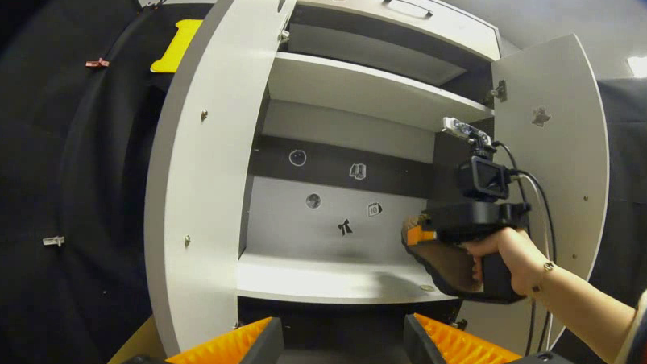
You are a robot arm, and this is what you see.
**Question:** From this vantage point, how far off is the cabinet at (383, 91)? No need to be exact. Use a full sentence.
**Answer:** The photo places the cabinet at (383, 91) at a depth of 53 centimeters.

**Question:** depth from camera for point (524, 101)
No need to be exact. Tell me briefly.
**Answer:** Point (524, 101) has a depth from the camera of 39 centimeters.

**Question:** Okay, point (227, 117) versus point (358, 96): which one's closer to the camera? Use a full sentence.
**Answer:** Comparing how far point (227, 117) and point (358, 96) are from the camera, the nearer is point (227, 117).

